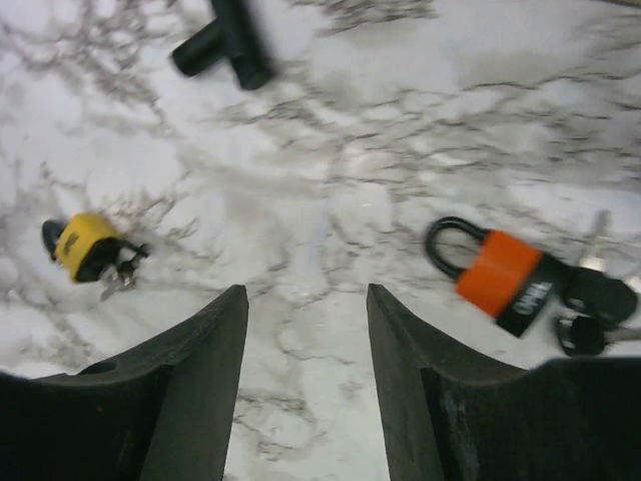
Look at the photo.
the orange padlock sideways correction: Right: 10 cm
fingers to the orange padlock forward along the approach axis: 3 cm
